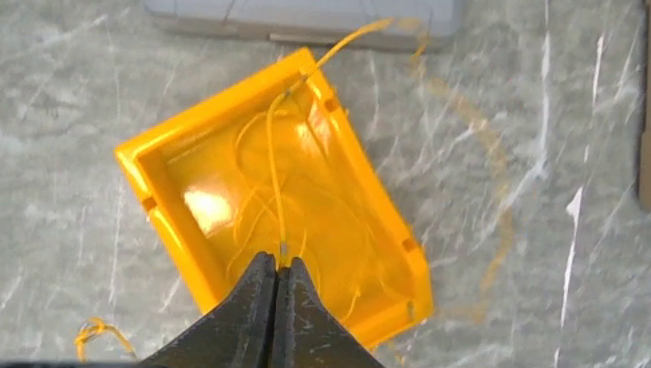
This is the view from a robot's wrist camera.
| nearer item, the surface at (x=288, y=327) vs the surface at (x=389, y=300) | The surface at (x=288, y=327). |
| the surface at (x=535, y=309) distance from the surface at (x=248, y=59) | 0.27 m. |
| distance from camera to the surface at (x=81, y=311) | 0.37 m. |
